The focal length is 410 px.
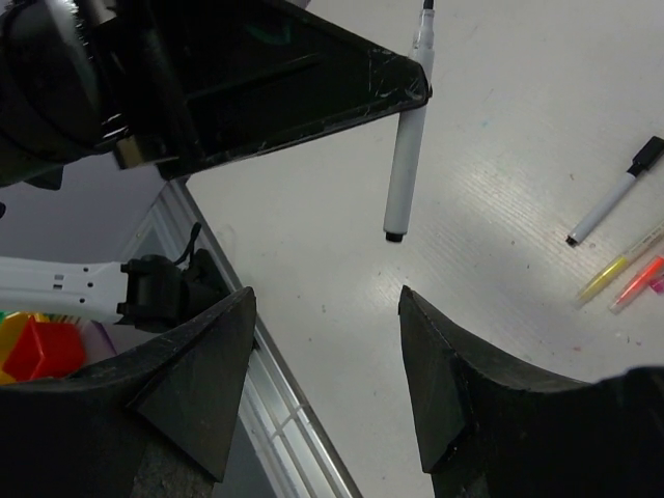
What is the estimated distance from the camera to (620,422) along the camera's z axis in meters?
0.04

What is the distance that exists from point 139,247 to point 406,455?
61.8 cm

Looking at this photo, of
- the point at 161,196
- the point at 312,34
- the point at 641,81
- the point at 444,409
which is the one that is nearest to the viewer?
the point at 444,409

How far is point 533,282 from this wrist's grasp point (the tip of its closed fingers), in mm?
274

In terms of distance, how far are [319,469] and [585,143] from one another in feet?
1.38

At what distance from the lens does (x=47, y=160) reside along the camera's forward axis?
169 millimetres

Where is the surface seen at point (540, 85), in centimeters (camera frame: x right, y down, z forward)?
(19.5, -15.7, 39.3)

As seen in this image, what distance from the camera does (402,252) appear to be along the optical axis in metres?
0.44

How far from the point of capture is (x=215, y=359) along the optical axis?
0.337 ft

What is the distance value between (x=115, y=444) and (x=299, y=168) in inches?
20.69

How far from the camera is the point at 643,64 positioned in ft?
1.13

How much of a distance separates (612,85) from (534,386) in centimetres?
39.5

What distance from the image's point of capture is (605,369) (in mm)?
314

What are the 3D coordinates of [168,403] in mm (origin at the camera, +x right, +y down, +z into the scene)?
(-32, 29, 75)

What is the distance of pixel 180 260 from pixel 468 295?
46.5 cm

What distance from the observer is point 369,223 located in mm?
475

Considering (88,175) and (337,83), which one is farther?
(88,175)

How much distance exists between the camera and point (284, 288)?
532 millimetres

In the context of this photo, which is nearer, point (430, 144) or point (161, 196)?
point (430, 144)

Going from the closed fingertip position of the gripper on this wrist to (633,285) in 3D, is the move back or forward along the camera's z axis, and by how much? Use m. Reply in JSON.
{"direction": "forward", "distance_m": 0.161}

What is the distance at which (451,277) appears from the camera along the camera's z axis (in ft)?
1.32

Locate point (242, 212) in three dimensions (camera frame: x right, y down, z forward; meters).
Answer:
(-0.148, -0.053, 0.618)

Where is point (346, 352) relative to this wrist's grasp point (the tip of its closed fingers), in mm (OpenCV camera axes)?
(12, 100, 308)

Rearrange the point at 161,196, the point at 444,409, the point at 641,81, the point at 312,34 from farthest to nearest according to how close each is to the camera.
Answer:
the point at 161,196
the point at 641,81
the point at 312,34
the point at 444,409

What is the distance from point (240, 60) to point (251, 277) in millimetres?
455

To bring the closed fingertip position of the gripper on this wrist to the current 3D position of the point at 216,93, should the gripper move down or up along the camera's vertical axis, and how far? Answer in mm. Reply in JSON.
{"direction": "up", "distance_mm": 72}

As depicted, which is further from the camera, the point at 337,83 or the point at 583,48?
the point at 583,48
